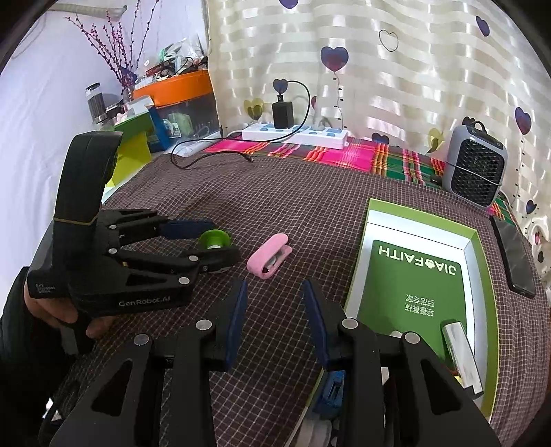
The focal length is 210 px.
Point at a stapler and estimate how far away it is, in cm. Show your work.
Position in the image: (270, 255)
Endpoints: (253, 274), (288, 239)
Size in pixels = sqrt((288 - 253)^2 + (274 - 239)^2) = 49 px
True size ≈ 4.6 cm
Distance from the camera = focal length * true size / size in pixels = 210 * 4.6 / 49 = 19.7 cm
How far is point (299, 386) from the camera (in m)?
0.122
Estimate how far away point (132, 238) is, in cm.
16.1
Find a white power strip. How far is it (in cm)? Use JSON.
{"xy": [295, 132], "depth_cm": 44.6}
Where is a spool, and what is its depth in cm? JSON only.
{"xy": [214, 237], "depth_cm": 20.8}
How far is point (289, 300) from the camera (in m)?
0.177
